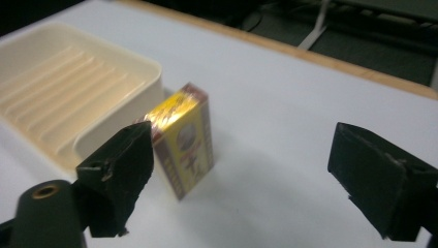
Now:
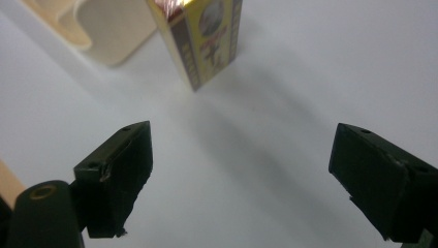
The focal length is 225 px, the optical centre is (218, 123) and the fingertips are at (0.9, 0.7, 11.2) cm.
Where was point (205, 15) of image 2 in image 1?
[181, 135]
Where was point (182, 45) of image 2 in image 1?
[164, 160]
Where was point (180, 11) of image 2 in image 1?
[159, 135]
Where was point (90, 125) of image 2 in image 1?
out of view
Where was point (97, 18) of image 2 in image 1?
[92, 145]
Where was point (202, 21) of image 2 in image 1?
[179, 139]
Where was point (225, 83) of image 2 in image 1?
[208, 187]
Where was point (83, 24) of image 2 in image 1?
[80, 152]
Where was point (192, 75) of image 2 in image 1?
[176, 185]
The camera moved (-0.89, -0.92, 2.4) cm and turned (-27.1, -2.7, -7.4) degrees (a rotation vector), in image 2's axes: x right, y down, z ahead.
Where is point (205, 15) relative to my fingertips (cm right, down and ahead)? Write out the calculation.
In image 1: (181, 135)
Lens distortion: small
With the camera's turn undone = (181, 135) rotated by (27.1, 2.7, 7.4) degrees = (195, 18)
Parallax in x = 195 - 205 = -10 px
Pixels from centre = 195 - 218 = -23 px
Depth = (focal length * move right - pixels from centre * move ahead) / parallax = (225 * (-0.89) - (-23) * 2.4) / (-10) = (-200.25 - (-55.2)) / (-10) = -145.05 / (-10) = 14.5 cm
Right of the camera = (x - centre x) * depth / focal length = (205 - 218) * 14.5 / 225 = -0.8 cm
Down from the camera = (y - centre y) * depth / focal length = (15 - 123) * 14.5 / 225 = -7.0 cm
Offset = (right, down, depth) - fingertips = (-0.8, -7.0, 14.5) - (0.9, 0.7, 11.2) = (-1.7, -7.7, 3.3) cm
Would closing now pinch that exact spot? no
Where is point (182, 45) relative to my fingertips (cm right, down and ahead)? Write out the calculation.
In image 1: (164, 160)
Lens distortion: small
With the camera's turn undone = (164, 160) rotated by (27.1, 2.7, 7.4) degrees = (176, 44)
Parallax in x = 176 - 182 = -6 px, too small to triangulate
Depth by eye ≈ 15.0 cm
Right of the camera = (x - centre x) * depth / focal length = (182 - 218) * 15.0 / 225 = -2.4 cm
Down from the camera = (y - centre y) * depth / focal length = (45 - 123) * 15.0 / 225 = -5.2 cm
Offset = (right, down, depth) - fingertips = (-2.4, -5.2, 15.0) - (0.9, 0.7, 11.2) = (-3.3, -5.9, 3.8) cm
Would closing now pinch that exact spot? no
